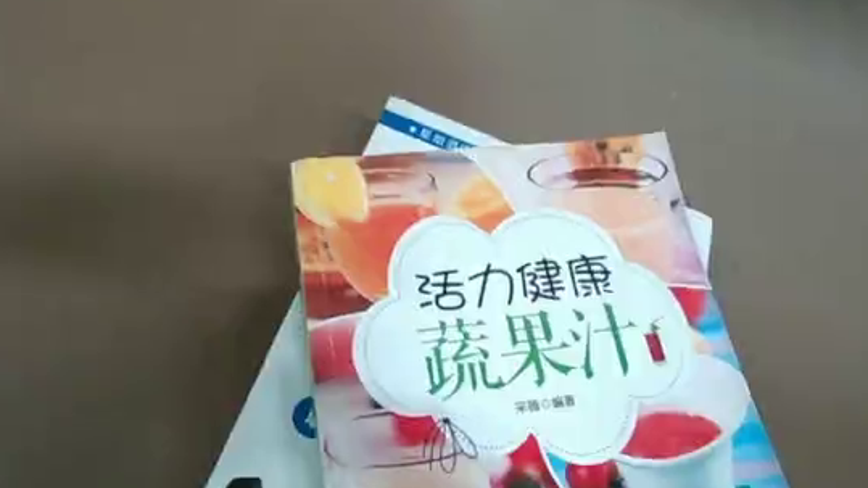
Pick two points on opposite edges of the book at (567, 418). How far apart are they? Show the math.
Real size ~ 17.5 cm
Edges: (320, 443), (751, 400)
Size in pixels = sqrt((751 - 320)**2 + (443 - 400)**2) = 433 px
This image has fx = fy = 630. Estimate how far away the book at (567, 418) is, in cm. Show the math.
Depth = focal length * real size / size in pixels = 630 * 17.5 / 433 = 25.5 cm
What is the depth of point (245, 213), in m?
0.316
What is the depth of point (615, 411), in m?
0.246
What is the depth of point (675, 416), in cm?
24.8
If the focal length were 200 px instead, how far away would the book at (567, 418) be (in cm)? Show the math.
Depth = focal length * real size / size in pixels = 200 * 17.5 / 433 = 8.1 cm
